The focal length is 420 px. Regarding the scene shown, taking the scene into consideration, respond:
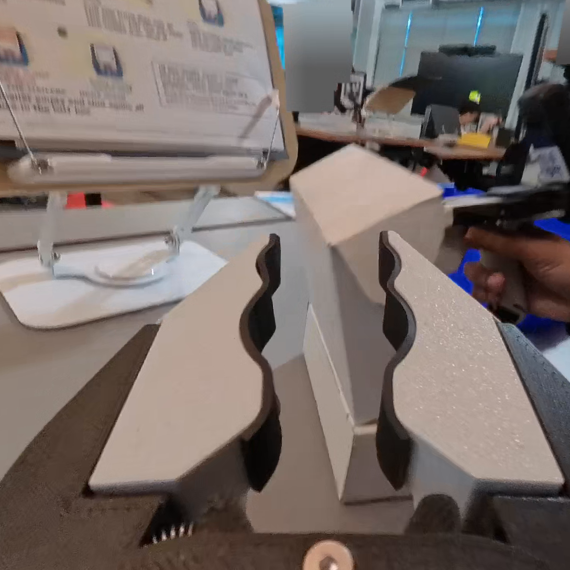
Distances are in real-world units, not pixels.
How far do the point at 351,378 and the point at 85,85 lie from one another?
1.001ft

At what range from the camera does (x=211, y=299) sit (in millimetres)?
105

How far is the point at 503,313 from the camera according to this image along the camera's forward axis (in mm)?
354

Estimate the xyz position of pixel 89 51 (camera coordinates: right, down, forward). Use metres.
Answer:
(-0.148, -0.183, 0.349)

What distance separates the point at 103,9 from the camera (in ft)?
1.177

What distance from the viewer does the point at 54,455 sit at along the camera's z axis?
72 mm

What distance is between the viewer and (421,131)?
4.381 m

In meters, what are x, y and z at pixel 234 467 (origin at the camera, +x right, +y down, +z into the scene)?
(-0.007, 0.029, 0.069)

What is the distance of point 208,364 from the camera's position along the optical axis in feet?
0.283

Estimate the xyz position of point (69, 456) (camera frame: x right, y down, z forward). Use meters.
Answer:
(-0.033, 0.027, 0.072)

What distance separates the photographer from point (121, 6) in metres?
0.368

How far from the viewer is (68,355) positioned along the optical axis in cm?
35.2

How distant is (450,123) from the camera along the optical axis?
148.84 inches
